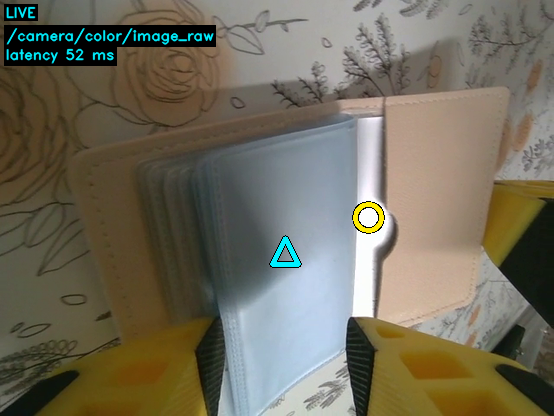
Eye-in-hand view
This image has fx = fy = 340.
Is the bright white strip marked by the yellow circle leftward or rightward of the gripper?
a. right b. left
a
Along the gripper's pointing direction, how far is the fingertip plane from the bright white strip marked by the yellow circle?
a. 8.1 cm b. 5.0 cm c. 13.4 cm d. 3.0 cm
b
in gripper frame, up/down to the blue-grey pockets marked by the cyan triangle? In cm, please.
Up by 1.4 cm
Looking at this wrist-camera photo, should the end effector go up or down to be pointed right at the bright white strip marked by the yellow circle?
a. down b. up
b
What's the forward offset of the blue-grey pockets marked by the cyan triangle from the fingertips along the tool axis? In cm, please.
1.9 cm
